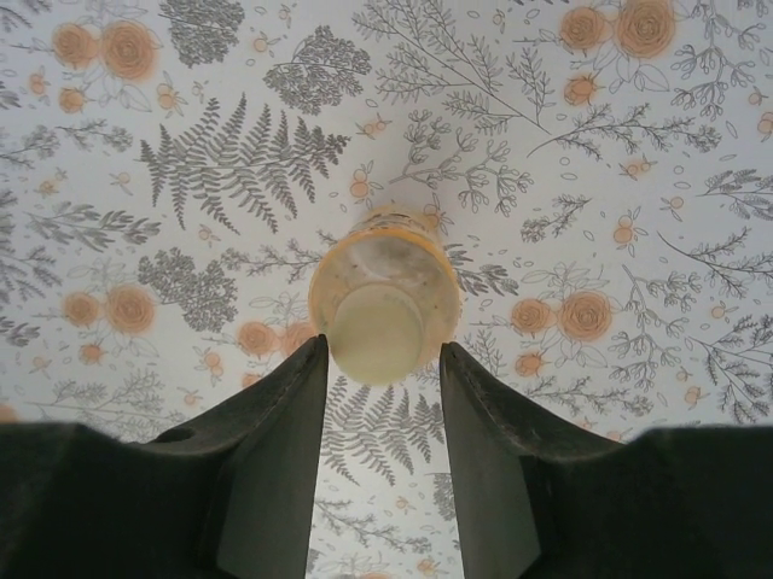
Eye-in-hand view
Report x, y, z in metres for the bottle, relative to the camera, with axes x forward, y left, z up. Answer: (0.154, 0.001, -0.005)
